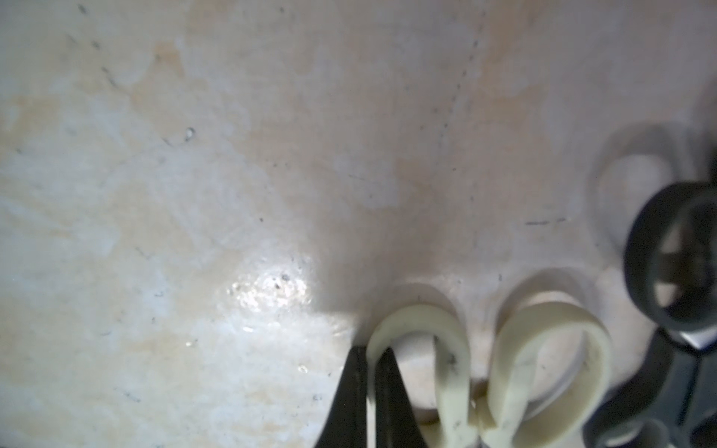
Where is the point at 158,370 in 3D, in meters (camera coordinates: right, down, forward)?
(-0.079, 0.054, 0.097)

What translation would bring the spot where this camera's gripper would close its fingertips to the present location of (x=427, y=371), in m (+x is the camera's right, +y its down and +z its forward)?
(0.024, 0.002, 0.000)

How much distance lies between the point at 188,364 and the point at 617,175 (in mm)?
155

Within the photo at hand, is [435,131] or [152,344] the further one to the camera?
[152,344]

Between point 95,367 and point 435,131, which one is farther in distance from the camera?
point 95,367

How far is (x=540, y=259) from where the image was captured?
81 millimetres

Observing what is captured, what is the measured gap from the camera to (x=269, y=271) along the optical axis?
0.081 meters

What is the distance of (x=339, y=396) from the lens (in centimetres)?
7.0

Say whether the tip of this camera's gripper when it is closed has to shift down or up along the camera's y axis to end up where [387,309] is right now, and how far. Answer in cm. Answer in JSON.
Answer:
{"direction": "up", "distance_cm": 2.2}

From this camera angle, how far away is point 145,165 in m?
0.069

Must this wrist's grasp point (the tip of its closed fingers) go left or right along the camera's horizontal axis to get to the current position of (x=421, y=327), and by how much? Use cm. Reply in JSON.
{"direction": "right", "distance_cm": 1.9}

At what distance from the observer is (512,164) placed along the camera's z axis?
70mm

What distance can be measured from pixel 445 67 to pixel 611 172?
0.056 metres

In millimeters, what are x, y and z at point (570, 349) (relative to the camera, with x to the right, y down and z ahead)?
(77, 44, 93)

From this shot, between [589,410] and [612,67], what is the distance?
0.113 meters

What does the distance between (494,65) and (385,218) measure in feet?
0.148

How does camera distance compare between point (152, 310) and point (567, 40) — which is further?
point (152, 310)

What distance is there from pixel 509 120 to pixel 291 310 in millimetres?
85

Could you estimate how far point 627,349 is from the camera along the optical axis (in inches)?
3.73

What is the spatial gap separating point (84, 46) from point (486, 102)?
0.098 meters

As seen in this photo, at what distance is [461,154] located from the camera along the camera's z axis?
69 mm

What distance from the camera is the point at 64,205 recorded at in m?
0.073

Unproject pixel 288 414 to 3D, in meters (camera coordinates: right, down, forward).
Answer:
(-0.031, 0.076, 0.106)

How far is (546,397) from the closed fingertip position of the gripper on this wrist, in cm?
7.6

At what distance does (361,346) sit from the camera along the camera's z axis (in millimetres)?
91
